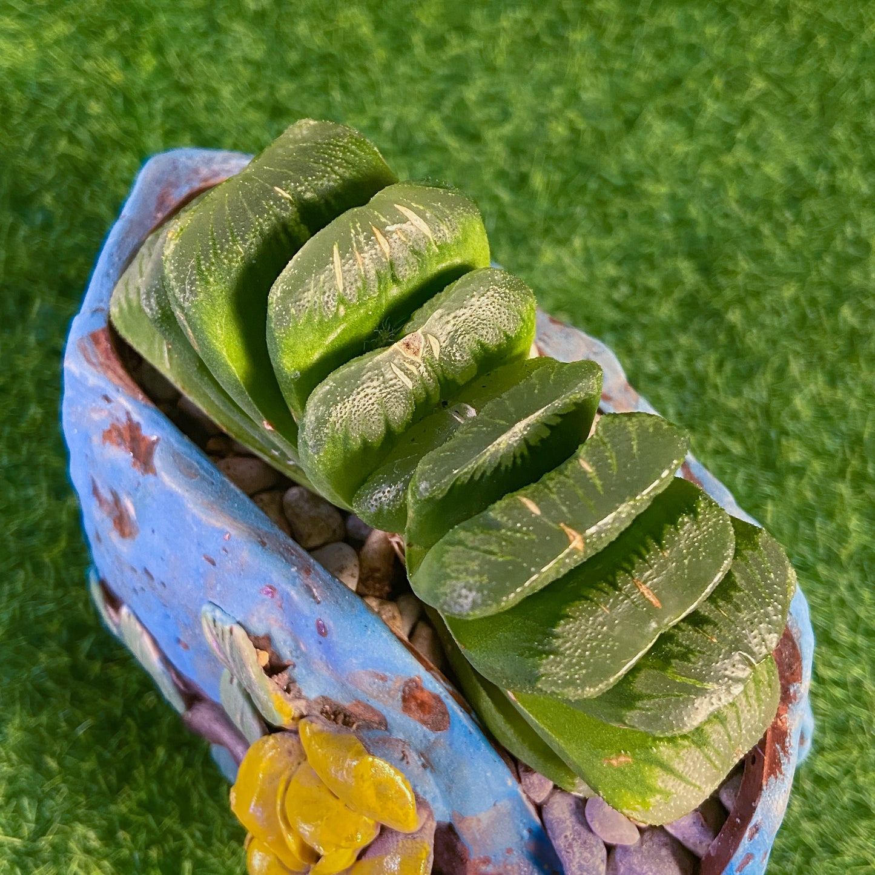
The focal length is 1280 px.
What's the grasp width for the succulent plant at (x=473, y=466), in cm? 8.5 cm
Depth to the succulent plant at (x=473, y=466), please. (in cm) 13.3 cm
